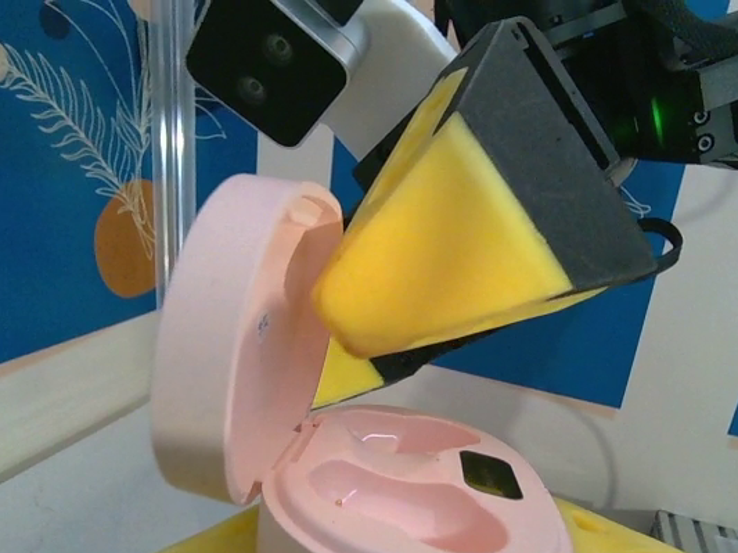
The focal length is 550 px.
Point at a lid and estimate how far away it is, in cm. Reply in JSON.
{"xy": [227, 347], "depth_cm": 6.4}
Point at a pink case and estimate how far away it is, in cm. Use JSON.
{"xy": [414, 541], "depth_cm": 6.0}
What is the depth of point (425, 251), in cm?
8.5
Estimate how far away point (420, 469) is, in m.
0.075
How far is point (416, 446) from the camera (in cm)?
8.9
